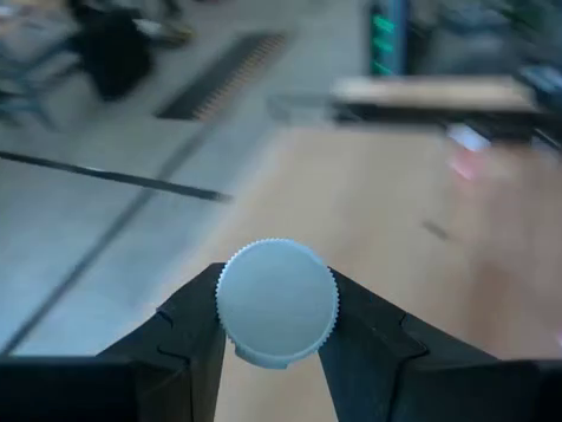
<question>Test: the white-capped medicine bottle width greater than 1.4 cm?
Options: Yes | No</question>
<answer>Yes</answer>
<question>From this vantage point, how far off is the white-capped medicine bottle?
Options: 8.0 cm | 4.9 cm</question>
<answer>8.0 cm</answer>
